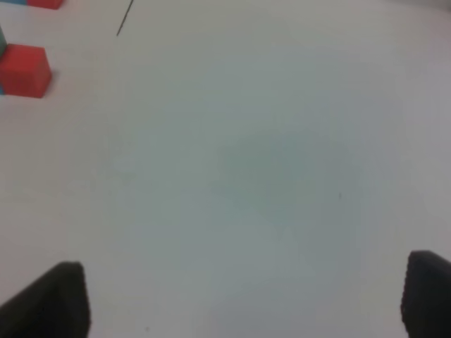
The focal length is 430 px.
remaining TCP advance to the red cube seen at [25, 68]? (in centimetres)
36.6 centimetres
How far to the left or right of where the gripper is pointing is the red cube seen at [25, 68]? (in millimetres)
Left: 203 millimetres
